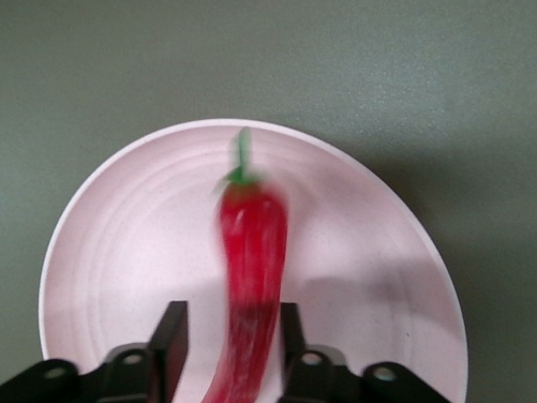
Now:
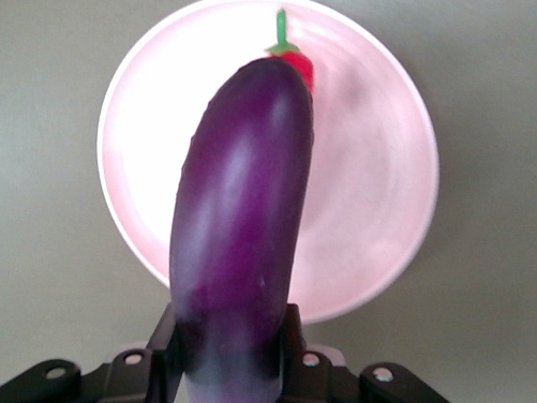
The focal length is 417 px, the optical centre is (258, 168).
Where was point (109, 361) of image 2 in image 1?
on the gripper
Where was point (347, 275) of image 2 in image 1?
out of view
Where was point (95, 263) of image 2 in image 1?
hidden
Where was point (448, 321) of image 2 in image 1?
out of view
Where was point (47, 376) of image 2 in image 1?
on the gripper
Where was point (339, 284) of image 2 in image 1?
out of view
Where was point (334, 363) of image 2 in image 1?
on the gripper
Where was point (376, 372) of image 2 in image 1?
on the gripper
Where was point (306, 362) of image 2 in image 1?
on the gripper
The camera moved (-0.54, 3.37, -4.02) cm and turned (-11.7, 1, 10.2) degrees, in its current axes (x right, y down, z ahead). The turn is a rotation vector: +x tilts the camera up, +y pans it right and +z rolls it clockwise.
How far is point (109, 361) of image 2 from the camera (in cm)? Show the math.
In image 1: it moves with the camera, so can't triangulate
Depth by eye: about 12.1 cm
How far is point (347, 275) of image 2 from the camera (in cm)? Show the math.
In image 1: out of view, so can't triangulate
Depth by eye: about 25.3 cm
